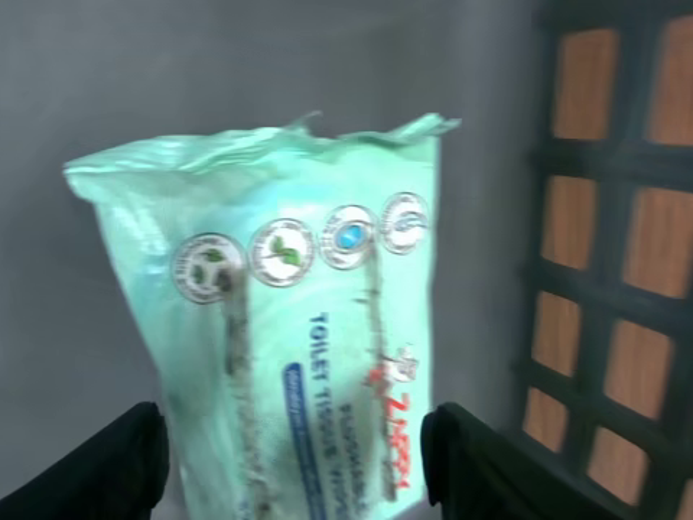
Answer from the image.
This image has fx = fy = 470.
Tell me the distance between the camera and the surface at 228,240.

Roughly 8.9cm.

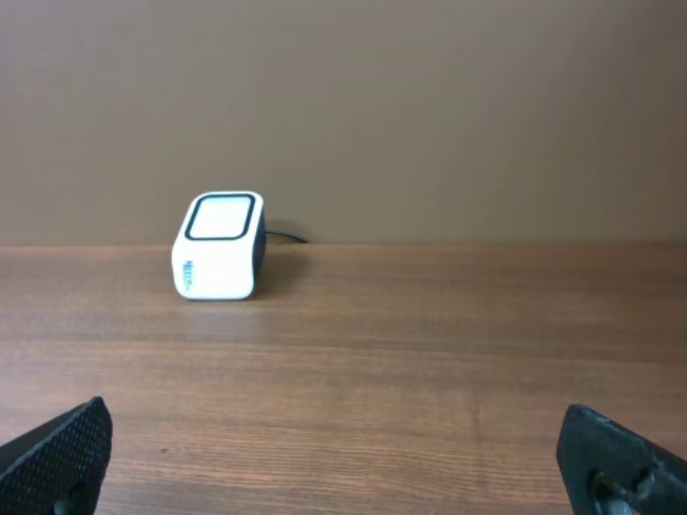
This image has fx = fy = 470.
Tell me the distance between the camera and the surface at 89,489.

Roughly 8.6cm.

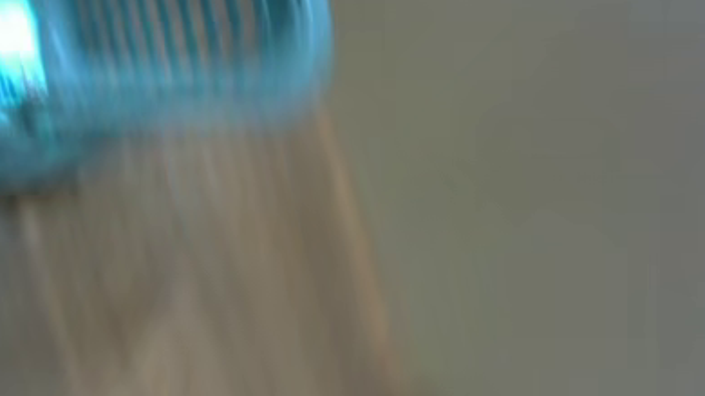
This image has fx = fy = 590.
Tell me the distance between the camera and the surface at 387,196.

Roughly 68.7cm.

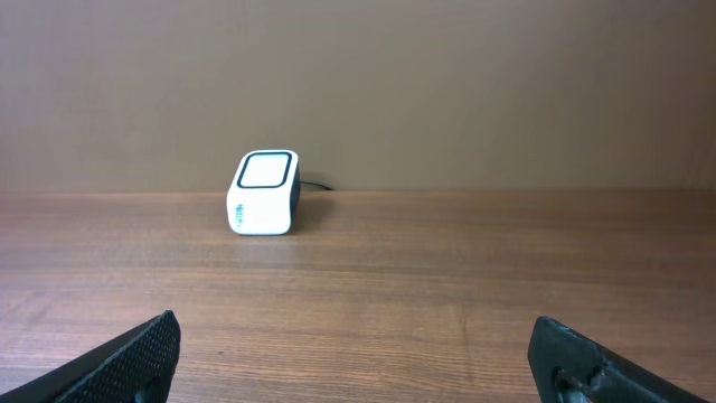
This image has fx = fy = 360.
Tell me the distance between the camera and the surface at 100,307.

Roughly 39.0cm.

